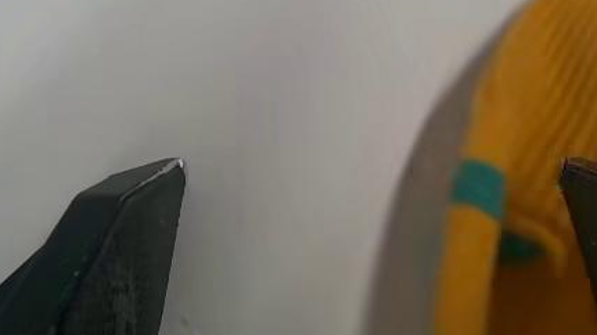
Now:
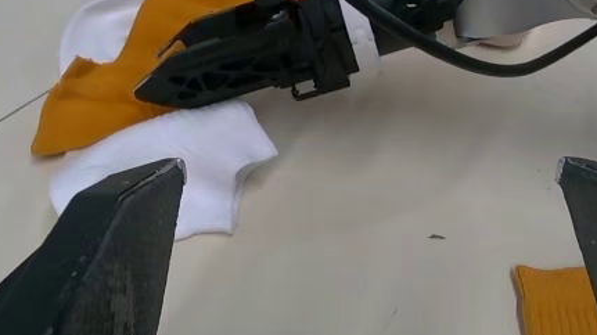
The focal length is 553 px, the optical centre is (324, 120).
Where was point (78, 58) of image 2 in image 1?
out of view
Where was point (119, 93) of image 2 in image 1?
out of view
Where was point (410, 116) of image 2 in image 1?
out of view
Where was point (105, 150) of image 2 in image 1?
out of view
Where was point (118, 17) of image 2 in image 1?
out of view
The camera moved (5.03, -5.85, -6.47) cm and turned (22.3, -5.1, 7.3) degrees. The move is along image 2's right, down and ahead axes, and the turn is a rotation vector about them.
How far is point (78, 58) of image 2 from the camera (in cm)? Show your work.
Match in image 1: out of view, so can't triangulate
Depth by eye ≈ 28.5 cm
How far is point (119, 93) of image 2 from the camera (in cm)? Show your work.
Match in image 1: out of view, so can't triangulate
Depth by eye ≈ 28.0 cm
